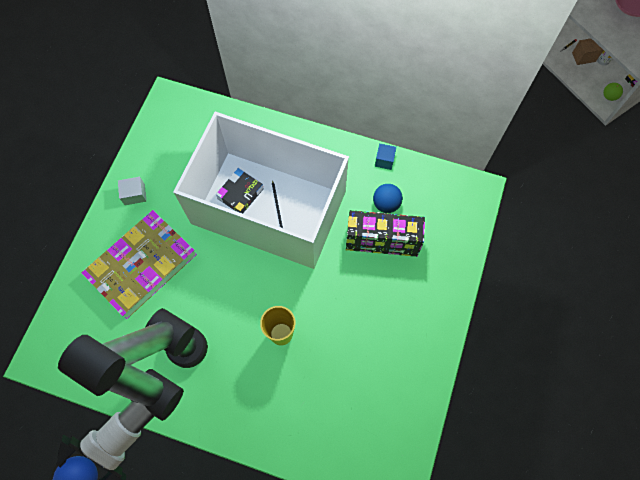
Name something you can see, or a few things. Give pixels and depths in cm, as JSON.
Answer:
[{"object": "cup", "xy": [278, 324], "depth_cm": 126.3}, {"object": "box", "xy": [385, 233], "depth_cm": 123.7}]

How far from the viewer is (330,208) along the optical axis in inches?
48.02

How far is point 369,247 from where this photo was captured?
4.239ft

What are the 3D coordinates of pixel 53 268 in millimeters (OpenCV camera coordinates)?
(-941, 101, 2103)

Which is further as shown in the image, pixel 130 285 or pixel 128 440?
pixel 130 285

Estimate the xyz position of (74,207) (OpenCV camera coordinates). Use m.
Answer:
(-0.901, -0.119, 2.185)

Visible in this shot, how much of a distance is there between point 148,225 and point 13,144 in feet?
4.235

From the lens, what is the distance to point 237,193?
134.0 cm

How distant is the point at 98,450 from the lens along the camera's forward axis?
3.340 feet

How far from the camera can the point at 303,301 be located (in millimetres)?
1285

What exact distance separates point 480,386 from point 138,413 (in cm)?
126.8

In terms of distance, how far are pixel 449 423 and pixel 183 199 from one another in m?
1.196

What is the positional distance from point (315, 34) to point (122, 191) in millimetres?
696

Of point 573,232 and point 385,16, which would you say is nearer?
point 385,16

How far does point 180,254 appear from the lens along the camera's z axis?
1292 mm

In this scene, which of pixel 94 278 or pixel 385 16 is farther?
pixel 385 16

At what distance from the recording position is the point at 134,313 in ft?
4.190

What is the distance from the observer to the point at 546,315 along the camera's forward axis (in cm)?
203.6
